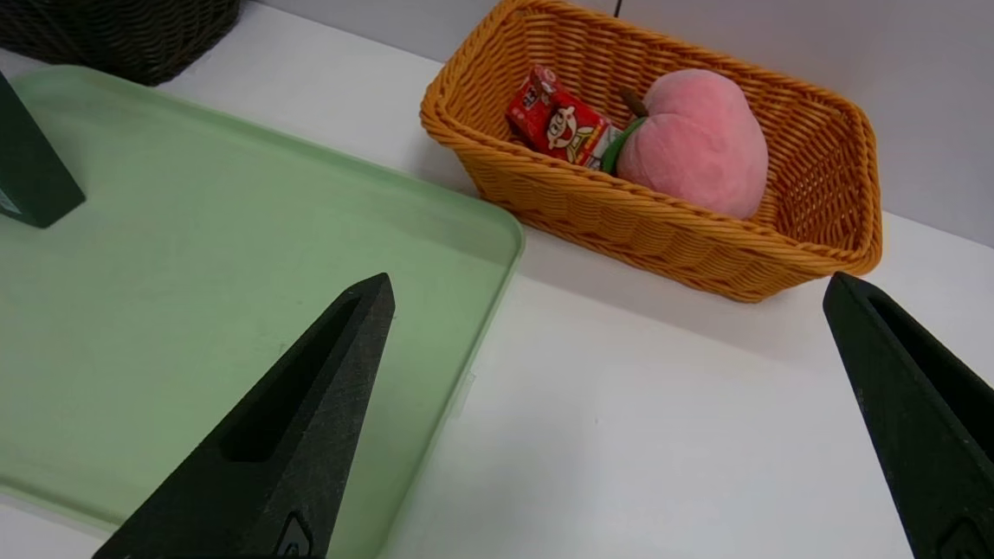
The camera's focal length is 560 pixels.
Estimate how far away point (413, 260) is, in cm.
37.2
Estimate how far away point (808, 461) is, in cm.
33.9
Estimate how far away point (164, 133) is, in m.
0.40
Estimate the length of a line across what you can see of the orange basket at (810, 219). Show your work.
Physical span ≈ 29.0 cm
Edges: (435, 79), (881, 229)
Apparent span = sqrt((881 - 435)^2 + (229 - 79)^2) = 471 px
